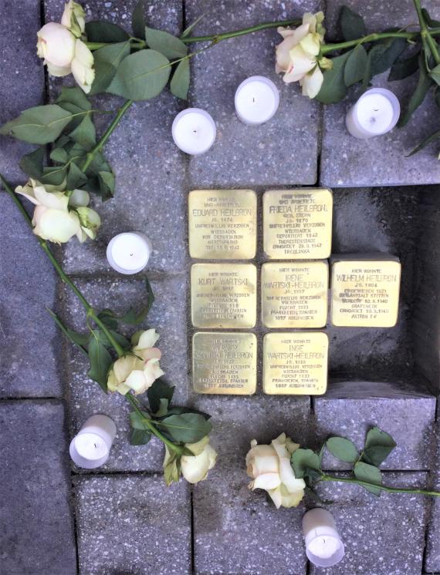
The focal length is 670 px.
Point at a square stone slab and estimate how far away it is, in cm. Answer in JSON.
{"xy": [380, 413], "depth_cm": 96.8}
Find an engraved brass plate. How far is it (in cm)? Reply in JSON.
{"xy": [297, 223], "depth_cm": 93.2}
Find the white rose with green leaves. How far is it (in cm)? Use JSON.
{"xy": [302, 54], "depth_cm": 81.9}
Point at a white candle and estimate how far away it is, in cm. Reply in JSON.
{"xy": [322, 538], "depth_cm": 92.1}
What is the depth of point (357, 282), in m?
0.941
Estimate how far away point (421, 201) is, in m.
0.997
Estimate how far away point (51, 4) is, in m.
0.911
